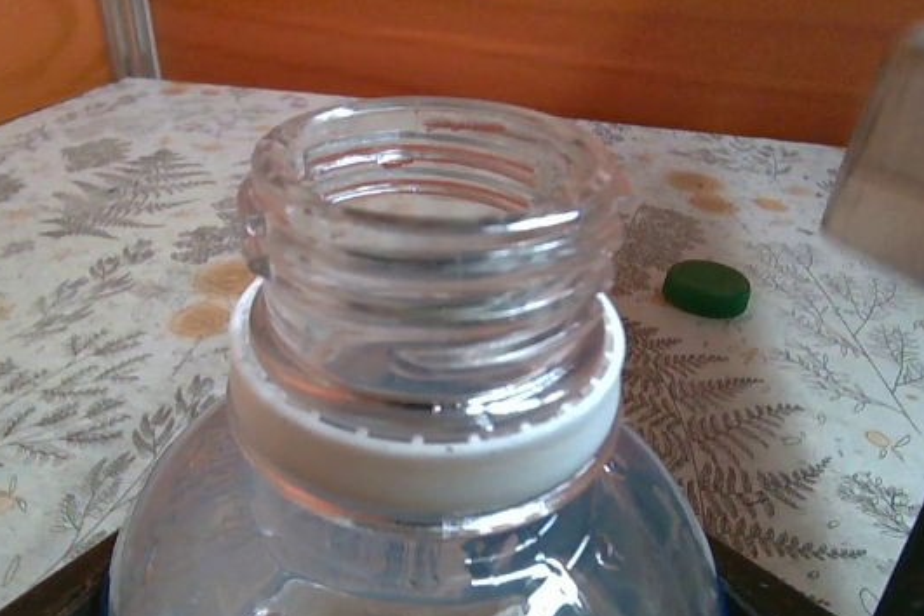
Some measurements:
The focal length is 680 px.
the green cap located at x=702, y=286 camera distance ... 329 mm
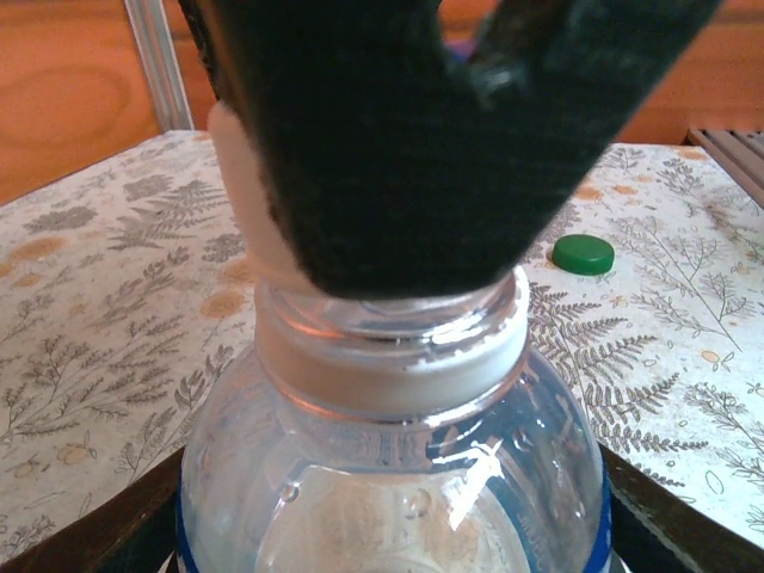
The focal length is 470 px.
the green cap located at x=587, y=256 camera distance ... 314 mm
